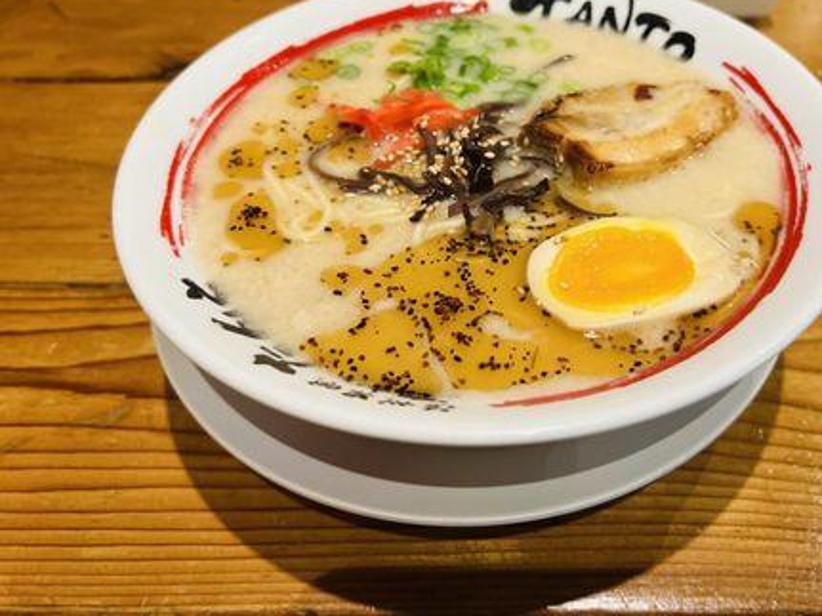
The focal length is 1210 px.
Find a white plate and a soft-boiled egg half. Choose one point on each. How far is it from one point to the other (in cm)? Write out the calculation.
White plate: pixel (451, 470), depth ~ 31.2 cm
Soft-boiled egg half: pixel (632, 271), depth ~ 35.0 cm
Offset across the image ~ 7.1 cm
Depth offset = 35.0 - 31.2 = 3.8 cm
Total distance = sqrt(offset across the image**2 + depth offset**2) = sqrt(7.1**2 + 3.8**2) = 8.1 cm
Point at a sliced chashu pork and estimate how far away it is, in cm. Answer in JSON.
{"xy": [632, 126], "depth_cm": 39.8}
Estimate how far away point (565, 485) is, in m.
0.310
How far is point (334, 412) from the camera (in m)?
0.289
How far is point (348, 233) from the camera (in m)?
0.373
